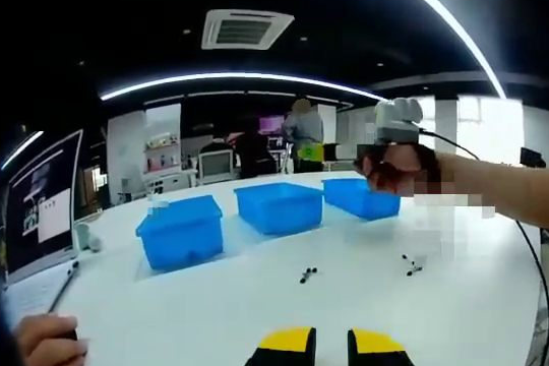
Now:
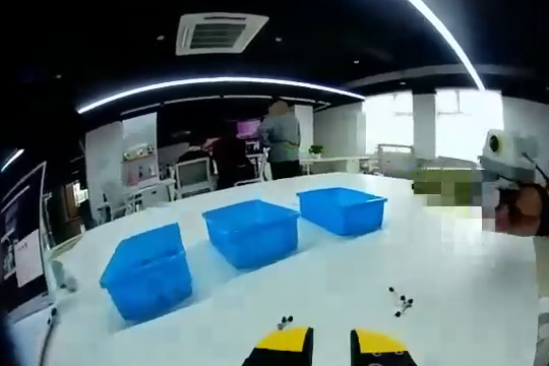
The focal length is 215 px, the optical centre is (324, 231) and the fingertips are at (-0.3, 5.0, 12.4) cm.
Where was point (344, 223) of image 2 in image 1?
[364, 207]
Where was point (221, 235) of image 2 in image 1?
[252, 206]
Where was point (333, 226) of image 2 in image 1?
[354, 209]
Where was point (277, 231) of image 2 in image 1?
[303, 206]
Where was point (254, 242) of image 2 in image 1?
[281, 214]
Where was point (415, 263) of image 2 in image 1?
[427, 243]
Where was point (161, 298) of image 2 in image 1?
[191, 253]
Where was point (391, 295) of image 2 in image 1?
[404, 261]
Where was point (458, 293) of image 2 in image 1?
[464, 275]
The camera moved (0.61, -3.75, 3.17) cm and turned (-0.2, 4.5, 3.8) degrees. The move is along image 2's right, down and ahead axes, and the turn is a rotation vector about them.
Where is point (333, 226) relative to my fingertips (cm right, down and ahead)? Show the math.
Match in image 1: (354, 209)
Lens distortion: small
Corrected for the turn = (354, 209) rotated by (0.2, -4.5, -3.8) degrees = (335, 207)
Parallax in y = 207 - 226 = -19 px
Pixels from centre = 207 - 231 = -24 px
Depth = (focal length * move down - pixels from centre * move ahead) / parallax = (215 * (-3.75) - (-24) * 3.17) / (-19) = (-806.25 - (-76.08)) / (-19) = -730.17 / (-19) = 38.4 cm
Right of the camera = (x - centre x) * depth / focal length = (333 - 324) * 38.4 / 215 = 1.6 cm
Down from the camera = (y - centre y) * depth / focal length = (226 - 231) * 38.4 / 215 = -0.9 cm
Offset = (right, down, depth) - fingertips = (1.6, -0.9, 38.4) - (-0.3, 5.0, 12.4) = (1.9, -5.9, 26.0) cm
Between the fingers? no
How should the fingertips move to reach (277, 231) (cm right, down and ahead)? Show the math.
Match in image 1: (303, 206)
Lens distortion: small
Corrected for the turn = (303, 206) rotated by (0.2, -4.5, -3.8) degrees = (284, 207)
Parallax in y = 207 - 231 = -24 px
Pixels from centre = 207 - 231 = -24 px
Depth = (focal length * move down - pixels from centre * move ahead) / parallax = (215 * (-3.75) - (-24) * 3.17) / (-24) = (-806.25 - (-76.08)) / (-24) = -730.17 / (-24) = 30.4 cm
Right of the camera ~ -6.9 cm
Down from the camera ~ -0.1 cm
Offset = (right, down, depth) - fingertips = (-6.9, -0.1, 30.4) - (-0.3, 5.0, 12.4) = (-6.6, -5.1, 18.0) cm
Between the fingers? no
